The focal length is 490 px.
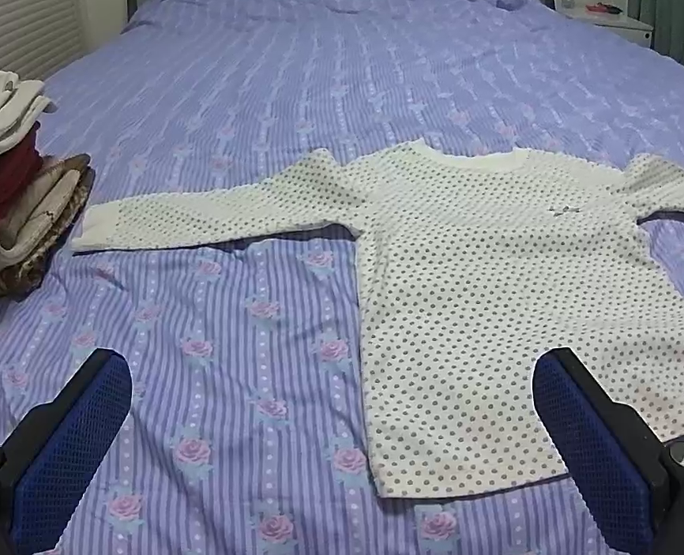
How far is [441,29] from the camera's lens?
1013mm

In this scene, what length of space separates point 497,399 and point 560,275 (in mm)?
141

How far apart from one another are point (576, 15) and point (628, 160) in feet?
6.455

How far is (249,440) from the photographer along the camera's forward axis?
0.300 m

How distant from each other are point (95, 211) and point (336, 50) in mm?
610

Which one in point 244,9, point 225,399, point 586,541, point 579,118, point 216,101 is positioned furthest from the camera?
point 244,9

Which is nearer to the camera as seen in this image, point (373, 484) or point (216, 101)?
point (373, 484)

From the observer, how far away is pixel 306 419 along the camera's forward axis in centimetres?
31.5

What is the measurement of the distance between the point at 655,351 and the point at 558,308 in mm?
89

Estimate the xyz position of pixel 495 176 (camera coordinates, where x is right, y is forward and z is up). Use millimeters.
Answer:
(160, 477, 102)

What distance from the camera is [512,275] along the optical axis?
0.383 meters

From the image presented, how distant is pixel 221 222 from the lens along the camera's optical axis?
455 millimetres

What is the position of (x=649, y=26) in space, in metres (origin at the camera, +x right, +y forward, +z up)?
(1.536, 1.795, 1.171)

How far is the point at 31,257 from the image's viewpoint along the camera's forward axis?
39.1 cm

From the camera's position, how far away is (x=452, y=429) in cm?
29.8

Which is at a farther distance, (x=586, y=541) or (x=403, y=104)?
(x=403, y=104)

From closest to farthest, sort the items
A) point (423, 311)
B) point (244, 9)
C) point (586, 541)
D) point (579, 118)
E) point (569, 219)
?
1. point (586, 541)
2. point (423, 311)
3. point (569, 219)
4. point (579, 118)
5. point (244, 9)

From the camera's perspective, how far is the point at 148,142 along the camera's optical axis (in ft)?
1.940

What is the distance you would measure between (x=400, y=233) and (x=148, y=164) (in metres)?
0.322

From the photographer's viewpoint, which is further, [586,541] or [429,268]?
[429,268]

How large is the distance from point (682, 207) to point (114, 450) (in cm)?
55.7

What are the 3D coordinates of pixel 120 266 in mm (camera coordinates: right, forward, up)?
(-203, 415, 6)

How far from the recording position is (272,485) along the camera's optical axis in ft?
0.923
